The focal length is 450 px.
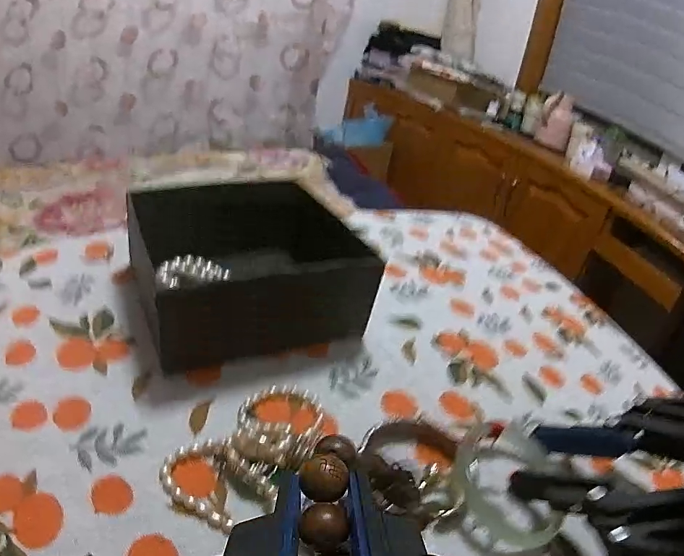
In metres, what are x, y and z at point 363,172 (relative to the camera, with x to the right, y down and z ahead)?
(0.071, -0.354, 1.456)

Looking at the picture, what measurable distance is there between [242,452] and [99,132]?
2.039m

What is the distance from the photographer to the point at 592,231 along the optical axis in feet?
4.144

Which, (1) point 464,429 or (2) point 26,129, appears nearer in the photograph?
(1) point 464,429

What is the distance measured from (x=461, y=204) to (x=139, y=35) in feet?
5.115

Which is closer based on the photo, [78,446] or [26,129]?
[78,446]

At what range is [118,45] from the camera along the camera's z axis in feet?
5.212

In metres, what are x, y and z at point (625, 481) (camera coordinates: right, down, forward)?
(0.183, 0.117, 0.219)

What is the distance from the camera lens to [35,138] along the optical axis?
5.171 ft

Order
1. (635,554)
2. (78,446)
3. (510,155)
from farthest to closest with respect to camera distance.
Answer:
(510,155) > (78,446) > (635,554)

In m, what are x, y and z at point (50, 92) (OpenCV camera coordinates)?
(-1.223, -0.888, 1.517)

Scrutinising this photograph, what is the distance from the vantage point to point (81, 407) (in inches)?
7.38

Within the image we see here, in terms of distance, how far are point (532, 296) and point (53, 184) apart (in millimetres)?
1245

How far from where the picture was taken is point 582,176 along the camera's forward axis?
133.1 cm

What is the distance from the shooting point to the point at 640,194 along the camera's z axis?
4.640ft

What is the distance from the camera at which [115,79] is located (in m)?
1.662

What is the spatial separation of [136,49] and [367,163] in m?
1.176

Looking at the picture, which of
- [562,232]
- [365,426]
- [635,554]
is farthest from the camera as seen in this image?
[562,232]

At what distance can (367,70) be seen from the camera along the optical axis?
2197 mm

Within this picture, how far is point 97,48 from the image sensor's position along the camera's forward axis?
1.540 meters

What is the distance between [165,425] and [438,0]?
2.553 m

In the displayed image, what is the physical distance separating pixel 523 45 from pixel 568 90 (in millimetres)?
310

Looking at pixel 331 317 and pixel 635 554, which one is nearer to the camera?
pixel 635 554
